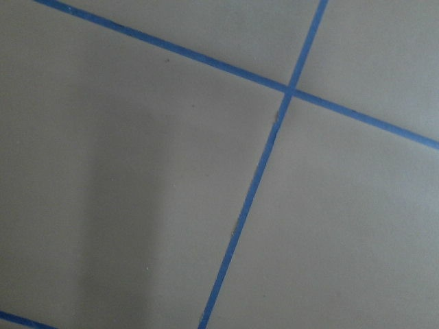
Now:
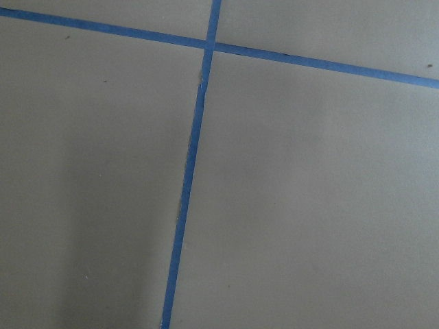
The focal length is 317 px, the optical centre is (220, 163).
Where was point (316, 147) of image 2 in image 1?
[361, 195]
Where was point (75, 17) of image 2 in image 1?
[177, 43]
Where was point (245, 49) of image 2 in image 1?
[319, 100]
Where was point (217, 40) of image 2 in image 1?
[297, 87]
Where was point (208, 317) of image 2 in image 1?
[242, 318]
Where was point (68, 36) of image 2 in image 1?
[169, 59]
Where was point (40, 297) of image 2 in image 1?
[107, 278]
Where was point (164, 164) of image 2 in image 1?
[230, 186]
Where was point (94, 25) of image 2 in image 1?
[193, 53]
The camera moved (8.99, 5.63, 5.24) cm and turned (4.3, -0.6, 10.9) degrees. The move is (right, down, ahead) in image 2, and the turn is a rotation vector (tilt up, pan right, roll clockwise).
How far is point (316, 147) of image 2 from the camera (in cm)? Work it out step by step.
In image 1: (361, 195)
Lens distortion: small
Corrected for the turn = (361, 195) rotated by (-4.3, 0.6, -10.9) degrees = (372, 191)
Disparity in x = 372 - 316 = 56 px
Pixels from centre = 372 - 220 = 152 px
Depth = (focal length * move right - pixels from centre * move ahead) / disparity = (317 * 8.99 - 152 * 5.24) / 56 = (2849.83 - 796.48) / 56 = 2053.35 / 56 = 36.7 cm
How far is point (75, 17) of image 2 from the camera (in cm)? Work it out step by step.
In image 1: (177, 43)
Lens distortion: small
Corrected for the turn = (177, 43) rotated by (-4.3, 0.6, -10.9) degrees = (162, 79)
Disparity in x = 162 - 75 = 87 px
Pixels from centre = 162 - 220 = -58 px
Depth = (focal length * move right - pixels from centre * move ahead) / disparity = (317 * 8.99 - (-58) * 5.24) / 87 = (2849.83 - (-303.92)) / 87 = 3153.75 / 87 = 36.2 cm
